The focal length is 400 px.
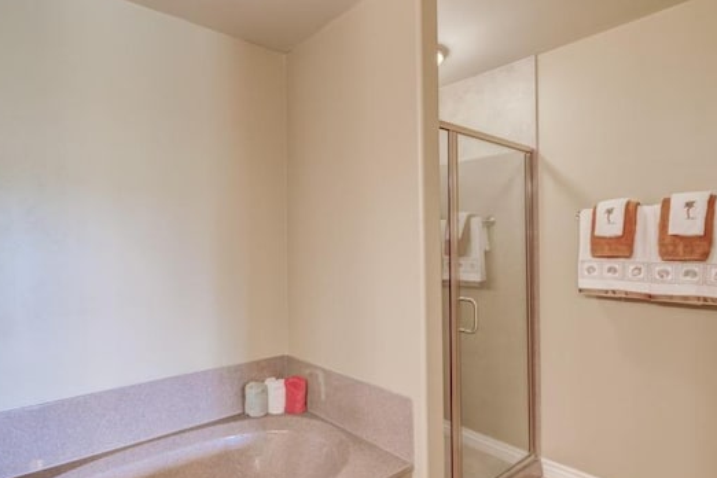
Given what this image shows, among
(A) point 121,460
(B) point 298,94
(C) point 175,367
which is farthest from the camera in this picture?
(B) point 298,94

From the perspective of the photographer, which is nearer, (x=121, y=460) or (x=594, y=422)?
(x=121, y=460)

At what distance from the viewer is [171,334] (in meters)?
1.74

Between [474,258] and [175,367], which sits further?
[474,258]

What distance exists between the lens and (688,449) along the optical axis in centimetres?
195

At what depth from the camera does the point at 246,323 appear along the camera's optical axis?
199 cm

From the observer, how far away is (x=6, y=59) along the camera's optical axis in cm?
136

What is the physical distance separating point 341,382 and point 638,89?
81.4 inches

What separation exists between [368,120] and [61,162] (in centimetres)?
124

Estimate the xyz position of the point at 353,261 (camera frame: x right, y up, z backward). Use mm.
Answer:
(-26, -102, -1788)

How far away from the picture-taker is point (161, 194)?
171 cm

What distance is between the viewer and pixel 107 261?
157 centimetres

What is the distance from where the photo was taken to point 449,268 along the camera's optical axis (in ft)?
6.84

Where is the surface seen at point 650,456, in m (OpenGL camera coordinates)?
(1.43, -1.07, -2.06)

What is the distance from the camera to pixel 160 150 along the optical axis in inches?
67.2

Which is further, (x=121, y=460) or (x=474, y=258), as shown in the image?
(x=474, y=258)

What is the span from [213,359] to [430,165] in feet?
4.39

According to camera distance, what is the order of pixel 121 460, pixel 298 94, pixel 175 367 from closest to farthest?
1. pixel 121 460
2. pixel 175 367
3. pixel 298 94

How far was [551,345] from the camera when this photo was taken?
7.98ft

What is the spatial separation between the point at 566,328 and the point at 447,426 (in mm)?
921

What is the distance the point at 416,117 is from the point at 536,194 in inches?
51.1

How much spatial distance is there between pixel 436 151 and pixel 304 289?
96cm

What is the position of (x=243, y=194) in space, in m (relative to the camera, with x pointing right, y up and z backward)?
(-0.59, 0.23, -1.99)
